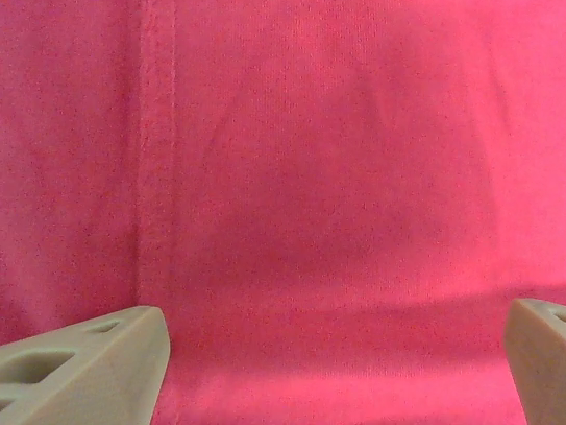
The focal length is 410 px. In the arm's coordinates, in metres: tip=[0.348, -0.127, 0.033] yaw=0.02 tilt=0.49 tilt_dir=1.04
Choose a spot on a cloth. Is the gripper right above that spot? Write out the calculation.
Cloth: pixel (322, 142)
Spot straight below the gripper: (314, 296)
Error right in the image ≈ 0.002 m
Error up in the image ≈ 0.041 m
Image right, in the arm's axes = (cos(yaw), sin(yaw)) = (cos(0.02), sin(0.02)) = (1.000, 0.020)
Image up, in the arm's axes = (-sin(yaw), cos(yaw)) = (-0.020, 1.000)
Move = error right × image right + error up × image up = 0.002 × (1.000, 0.020) + 0.041 × (-0.020, 1.000) = (0.001, 0.041) m
New position = tip + move = (0.348, -0.127) + (0.001, 0.041) = (0.349, -0.086) m
Distance to move = √(0.001² + 0.041²) = 0.041 m
Lined up (within 0.02 m)? 0.041 ≥ 0.02, so no
